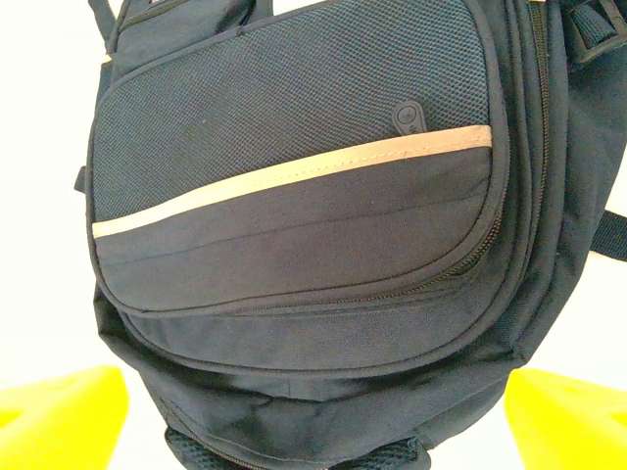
Input: To slide the zipper near (x=541, y=23) away from the centre of the photo, which side of it should I push, right or left?
(A) right
(B) left
Output: (B) left
Input: Sliding the camera sideways to centre the zipper near (x=541, y=23), which way should it move, right or left?
(A) right
(B) left
Output: (A) right
